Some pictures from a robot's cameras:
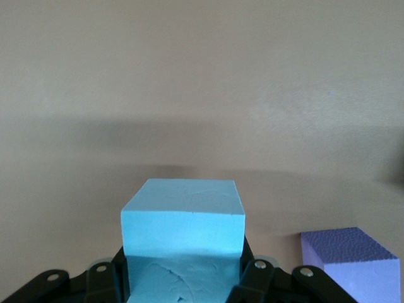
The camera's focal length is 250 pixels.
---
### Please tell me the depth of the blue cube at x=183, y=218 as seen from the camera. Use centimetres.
12.1 centimeters

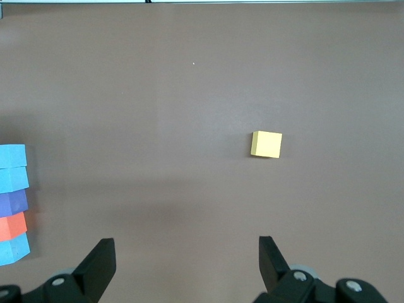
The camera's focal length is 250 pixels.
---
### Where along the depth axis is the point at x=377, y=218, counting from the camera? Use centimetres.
68.1 centimeters

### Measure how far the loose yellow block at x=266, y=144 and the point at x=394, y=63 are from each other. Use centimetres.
42.8 centimeters

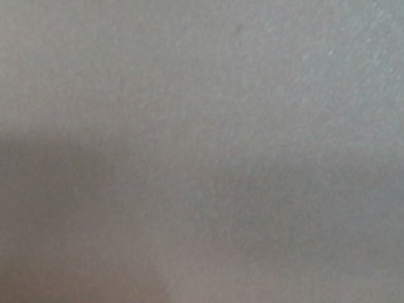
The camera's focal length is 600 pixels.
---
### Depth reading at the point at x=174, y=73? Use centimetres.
17.2 centimeters

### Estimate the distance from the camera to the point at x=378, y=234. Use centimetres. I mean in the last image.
18.2 centimeters

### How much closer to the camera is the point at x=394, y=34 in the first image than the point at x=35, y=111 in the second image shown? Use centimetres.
42.5 centimeters

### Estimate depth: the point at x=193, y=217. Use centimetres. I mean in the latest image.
17.5 centimeters

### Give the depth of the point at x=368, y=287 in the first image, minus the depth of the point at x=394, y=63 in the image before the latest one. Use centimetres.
-45.1 centimeters

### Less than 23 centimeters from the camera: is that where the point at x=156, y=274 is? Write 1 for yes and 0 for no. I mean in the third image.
1

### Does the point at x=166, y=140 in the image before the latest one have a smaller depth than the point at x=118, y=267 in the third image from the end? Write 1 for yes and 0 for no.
0

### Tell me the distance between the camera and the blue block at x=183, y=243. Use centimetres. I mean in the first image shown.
12.2 centimeters

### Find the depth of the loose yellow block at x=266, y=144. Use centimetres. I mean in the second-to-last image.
60.7 centimeters

